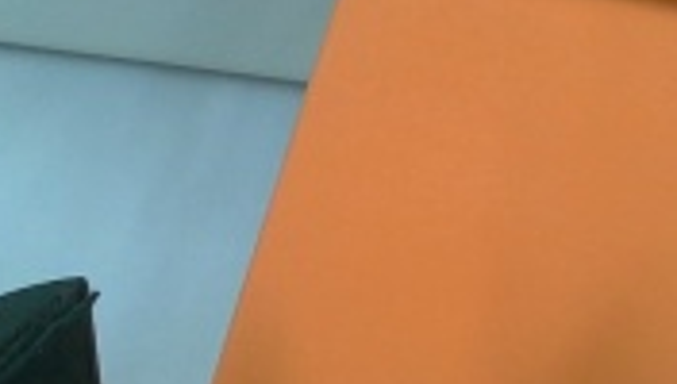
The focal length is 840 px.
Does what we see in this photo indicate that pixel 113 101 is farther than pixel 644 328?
Yes

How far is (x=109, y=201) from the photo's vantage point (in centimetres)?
27.8

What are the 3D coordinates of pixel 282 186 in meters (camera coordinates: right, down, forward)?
(-0.009, -0.001, 0.138)

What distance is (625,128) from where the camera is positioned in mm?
134

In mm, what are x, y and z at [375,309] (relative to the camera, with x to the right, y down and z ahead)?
(6, 19, 130)

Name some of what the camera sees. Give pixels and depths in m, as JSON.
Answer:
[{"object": "orange phone case", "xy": [505, 240], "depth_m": 0.131}]

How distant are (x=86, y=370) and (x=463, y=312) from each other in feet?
0.202

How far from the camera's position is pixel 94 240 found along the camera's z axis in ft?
0.877

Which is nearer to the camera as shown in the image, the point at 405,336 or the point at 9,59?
the point at 405,336

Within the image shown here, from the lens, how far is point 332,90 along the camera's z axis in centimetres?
14.2

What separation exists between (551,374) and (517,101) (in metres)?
0.045

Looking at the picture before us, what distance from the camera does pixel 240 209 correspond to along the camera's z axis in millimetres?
274

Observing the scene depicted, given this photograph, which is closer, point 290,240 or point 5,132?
point 290,240

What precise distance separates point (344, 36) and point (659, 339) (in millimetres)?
72

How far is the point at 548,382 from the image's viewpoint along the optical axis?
12.4 cm

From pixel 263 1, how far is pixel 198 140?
0.172ft

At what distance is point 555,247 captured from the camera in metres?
0.130

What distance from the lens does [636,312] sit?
0.126 metres
